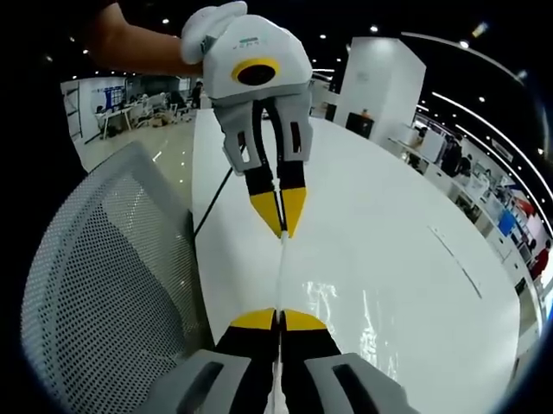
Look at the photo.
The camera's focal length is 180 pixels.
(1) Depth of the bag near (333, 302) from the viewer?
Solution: 211 mm
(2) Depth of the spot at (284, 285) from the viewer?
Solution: 222 mm
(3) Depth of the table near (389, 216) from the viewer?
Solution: 391 mm
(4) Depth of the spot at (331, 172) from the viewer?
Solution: 510 mm
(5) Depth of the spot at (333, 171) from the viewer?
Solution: 524 mm
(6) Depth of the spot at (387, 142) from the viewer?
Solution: 2183 mm
